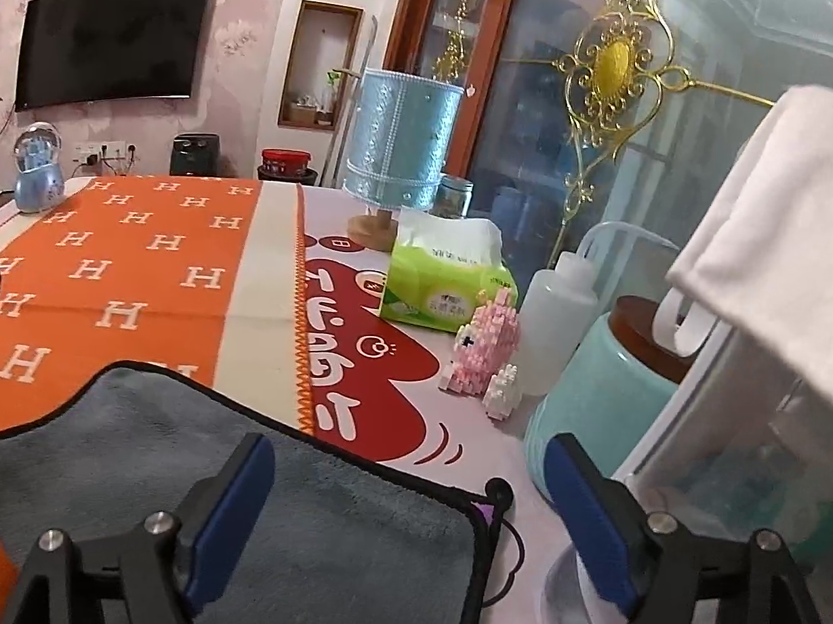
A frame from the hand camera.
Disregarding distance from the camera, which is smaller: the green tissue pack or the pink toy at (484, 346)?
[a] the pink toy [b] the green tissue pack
[a] the pink toy
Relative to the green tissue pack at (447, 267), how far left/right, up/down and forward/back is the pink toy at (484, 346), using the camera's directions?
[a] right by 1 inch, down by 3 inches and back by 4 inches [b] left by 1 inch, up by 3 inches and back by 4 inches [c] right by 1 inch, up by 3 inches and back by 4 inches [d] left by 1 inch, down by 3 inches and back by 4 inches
[a] right by 1 inch, down by 3 inches and back by 4 inches
